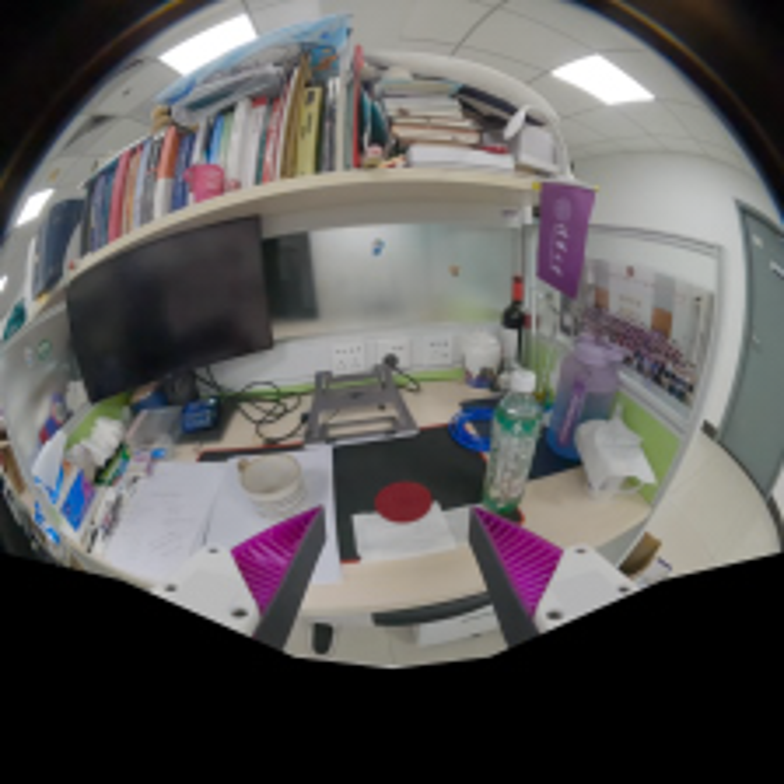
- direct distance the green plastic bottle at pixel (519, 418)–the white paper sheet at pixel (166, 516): 576 mm
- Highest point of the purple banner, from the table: 471 mm
